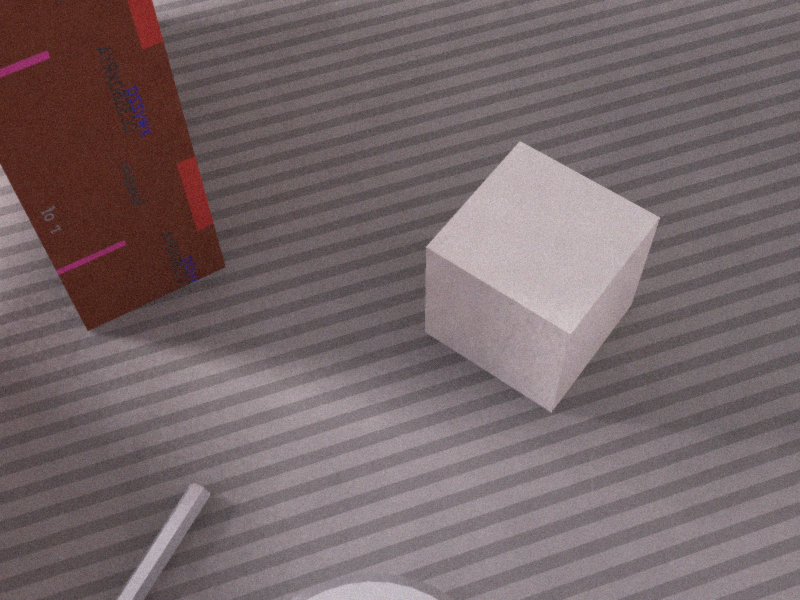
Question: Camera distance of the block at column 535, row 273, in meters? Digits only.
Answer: 0.359

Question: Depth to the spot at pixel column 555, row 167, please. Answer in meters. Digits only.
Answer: 0.382

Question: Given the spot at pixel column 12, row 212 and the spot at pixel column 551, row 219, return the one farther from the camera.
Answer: spot at pixel column 12, row 212

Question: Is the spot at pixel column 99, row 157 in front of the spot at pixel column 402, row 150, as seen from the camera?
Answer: Yes.

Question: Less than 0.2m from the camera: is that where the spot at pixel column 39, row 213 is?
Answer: No.

